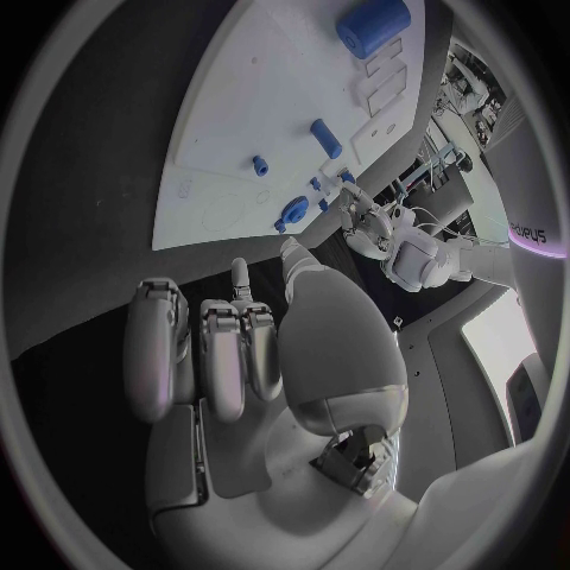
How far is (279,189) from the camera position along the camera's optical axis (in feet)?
0.744

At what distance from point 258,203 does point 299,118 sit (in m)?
0.124

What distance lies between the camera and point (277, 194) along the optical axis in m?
0.236

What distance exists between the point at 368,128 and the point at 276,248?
345mm

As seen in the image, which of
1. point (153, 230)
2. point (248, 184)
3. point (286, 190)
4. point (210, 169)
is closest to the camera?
point (210, 169)

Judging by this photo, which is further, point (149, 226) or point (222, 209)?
point (222, 209)

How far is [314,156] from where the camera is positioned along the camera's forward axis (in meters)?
0.192

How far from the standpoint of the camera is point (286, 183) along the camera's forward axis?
0.224 m

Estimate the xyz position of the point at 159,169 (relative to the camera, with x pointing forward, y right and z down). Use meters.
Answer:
(0.102, -0.106, -0.081)

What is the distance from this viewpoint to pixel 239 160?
130mm

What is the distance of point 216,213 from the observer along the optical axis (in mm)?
192

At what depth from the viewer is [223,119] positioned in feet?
0.288

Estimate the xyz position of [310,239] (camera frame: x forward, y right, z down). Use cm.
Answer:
(63.2, 12.2, -14.7)

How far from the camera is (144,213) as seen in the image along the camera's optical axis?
12.2cm

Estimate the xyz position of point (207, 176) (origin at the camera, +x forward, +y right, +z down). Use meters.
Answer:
(0.136, -0.073, -0.087)

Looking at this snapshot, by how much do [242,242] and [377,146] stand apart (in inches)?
12.70

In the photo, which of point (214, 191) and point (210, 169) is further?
point (214, 191)

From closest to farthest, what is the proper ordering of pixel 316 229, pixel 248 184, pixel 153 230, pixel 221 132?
pixel 221 132 → pixel 153 230 → pixel 248 184 → pixel 316 229

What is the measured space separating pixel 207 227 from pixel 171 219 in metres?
0.057

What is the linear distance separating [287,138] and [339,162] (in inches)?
5.44

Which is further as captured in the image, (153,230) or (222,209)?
(222,209)

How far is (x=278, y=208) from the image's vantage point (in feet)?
0.908
